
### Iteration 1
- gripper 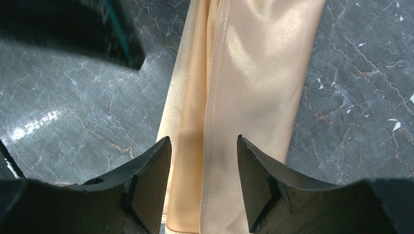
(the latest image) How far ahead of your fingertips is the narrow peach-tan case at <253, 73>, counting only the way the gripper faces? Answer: Around 4.7 centimeters.

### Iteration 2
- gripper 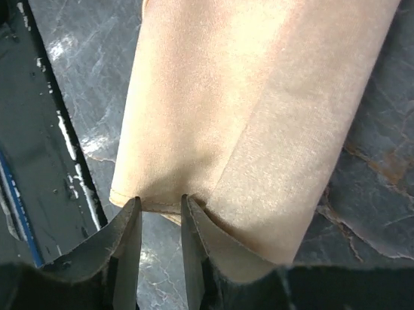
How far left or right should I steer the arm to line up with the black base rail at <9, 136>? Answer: 9.8 centimeters left.
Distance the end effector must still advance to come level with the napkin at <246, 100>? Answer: Around 2.5 centimeters.
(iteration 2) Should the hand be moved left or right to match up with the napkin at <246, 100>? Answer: Right.
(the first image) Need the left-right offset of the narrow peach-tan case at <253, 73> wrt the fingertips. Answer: 3.8 centimeters right.
